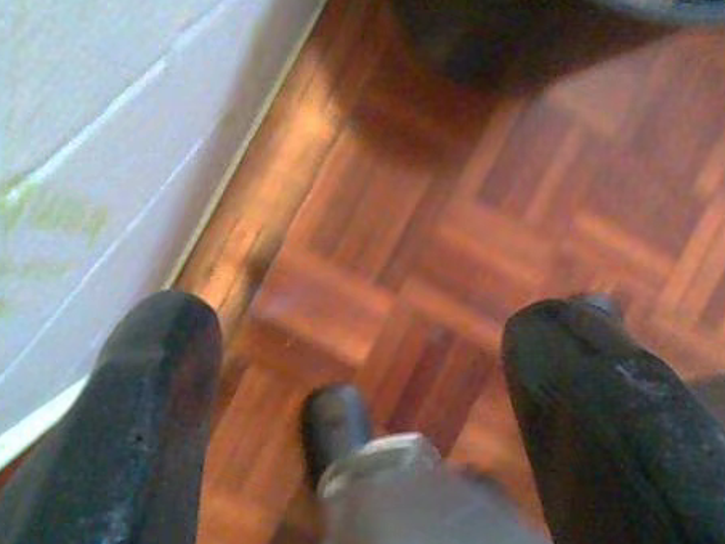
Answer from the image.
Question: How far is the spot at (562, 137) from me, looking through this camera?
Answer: Maybe 27.4 inches.

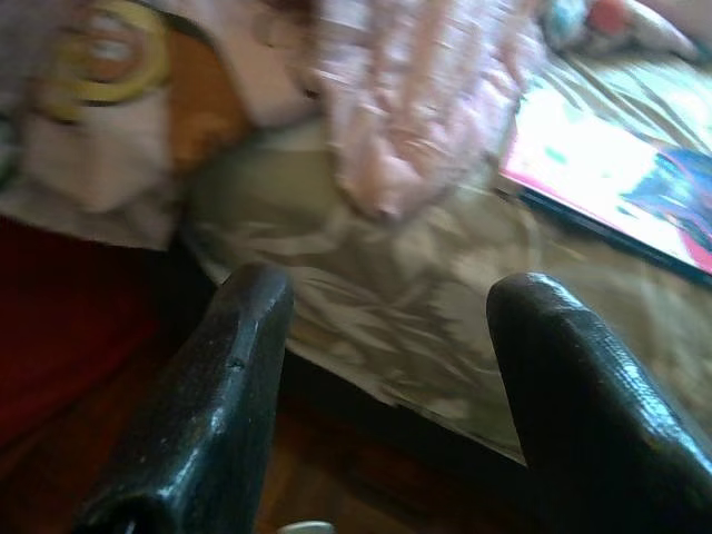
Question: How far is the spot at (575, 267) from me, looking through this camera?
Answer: Maybe 13.5 inches.

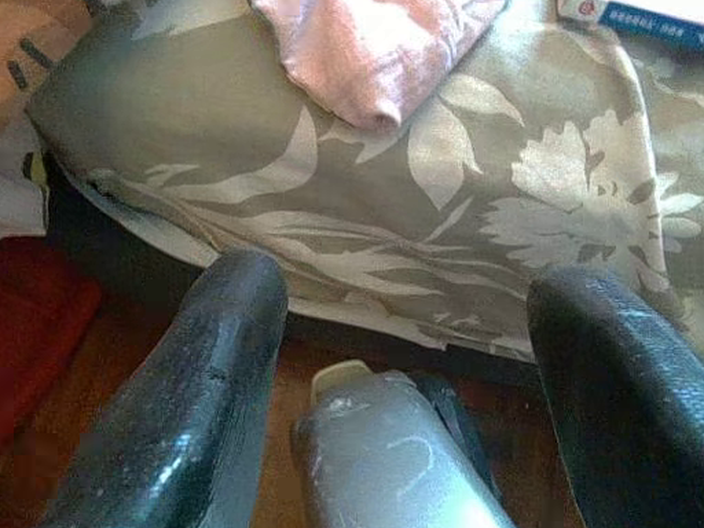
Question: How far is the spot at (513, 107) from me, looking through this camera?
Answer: Maybe 9.7 inches.

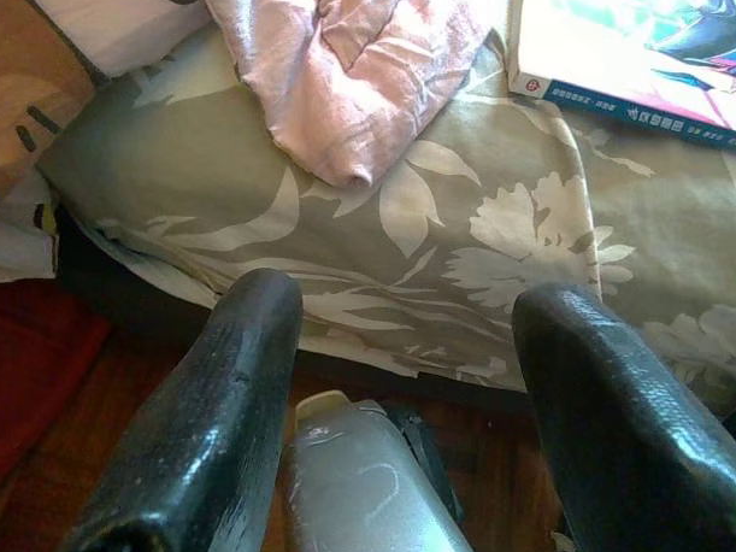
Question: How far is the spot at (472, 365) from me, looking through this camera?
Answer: Maybe 15.5 inches.

